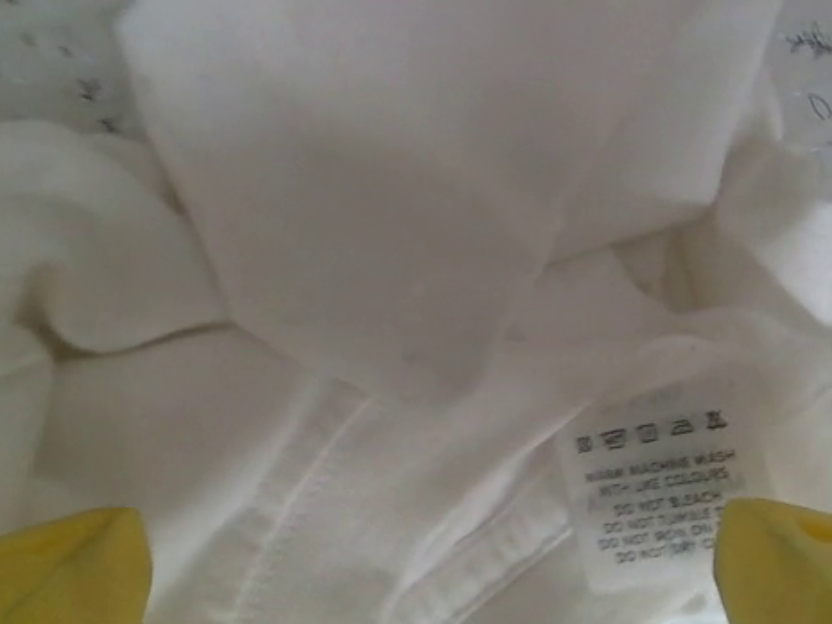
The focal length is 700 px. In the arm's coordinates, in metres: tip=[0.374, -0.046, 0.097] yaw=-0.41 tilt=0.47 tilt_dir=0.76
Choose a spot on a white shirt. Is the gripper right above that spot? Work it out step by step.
White shirt: pixel (449, 153)
Spot straight below the gripper: (411, 496)
Offset right in the image ~ 0.003 m
Offset up in the image ~ 0.050 m
Image right, in the arm's axes = (cos(yaw), sin(yaw)) = (cos(-0.41), sin(-0.41)) = (0.917, -0.399)
Image up, in the arm's axes = (-sin(yaw), cos(yaw)) = (0.399, 0.917)
Move = offset right * image right + offset up * image up = 0.003 * (0.917, -0.399) + 0.050 * (0.399, 0.917) = (0.023, 0.045) m
Goal = tip + move = (0.374, -0.046) + (0.023, 0.045) = (0.397, -0.001) m
Length of the move = sqrt(0.023**2 + 0.045**2) = 0.051 m
Lined up (within 0.02 m)? 0.051 >= 0.02, so no
